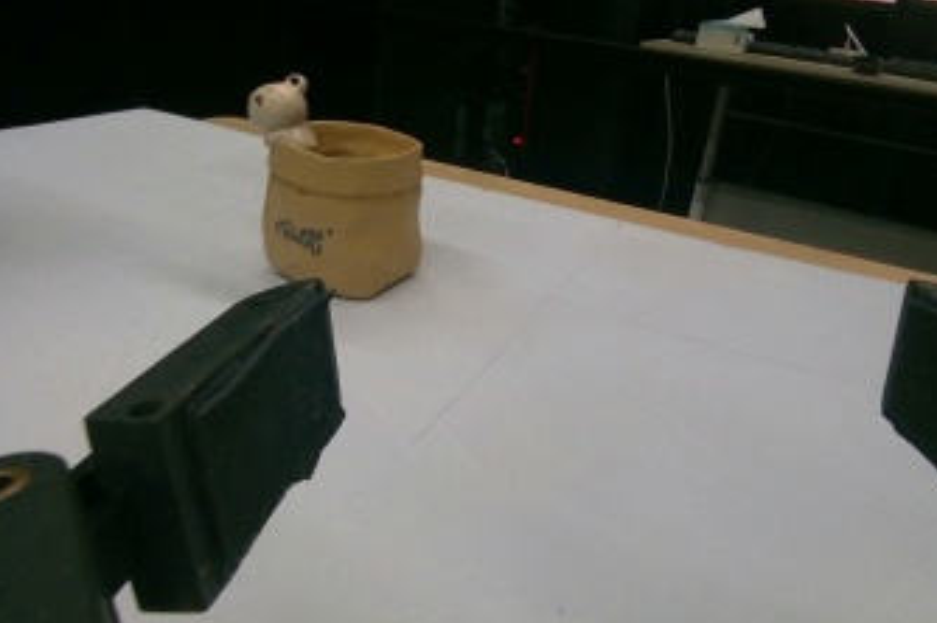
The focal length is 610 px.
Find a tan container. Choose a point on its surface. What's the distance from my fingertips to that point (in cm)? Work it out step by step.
Where the fingertips would meet: pixel (608, 324), depth ≈ 11.2 cm
Tan container: pixel (343, 183), depth ≈ 29.3 cm
Forward = object depth - fingertip depth = 29.3 - 11.2 = 18.1 cm
Right of the fingertips ≈ -11.3 cm
Down from the fingertips ≈ -5.7 cm
Total distance = √(forward² + right² + down²) = √(18.1² + (-11.3)² + (-5.7)²) = 22.1 cm
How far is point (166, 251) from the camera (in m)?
0.35
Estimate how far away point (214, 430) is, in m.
0.06
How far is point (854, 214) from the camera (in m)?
1.64
